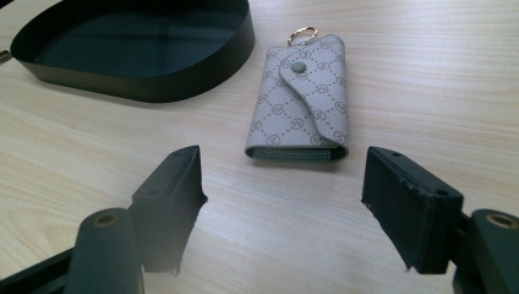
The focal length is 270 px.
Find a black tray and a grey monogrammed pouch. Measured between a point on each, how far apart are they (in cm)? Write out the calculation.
Black tray: at (148, 52), depth ≈ 28.8 cm
Grey monogrammed pouch: at (298, 132), depth ≈ 16.5 cm
Difference in the image plane ≈ 17.2 cm
Depth difference = 28.8 − 16.5 = 12.3 cm
Total distance = √(difference in the image plane² + depth difference²) = √(17.2² + 12.3²) = 21.1 cm
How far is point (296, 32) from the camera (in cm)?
25.6
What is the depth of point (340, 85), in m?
0.18
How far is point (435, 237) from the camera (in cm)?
6.7
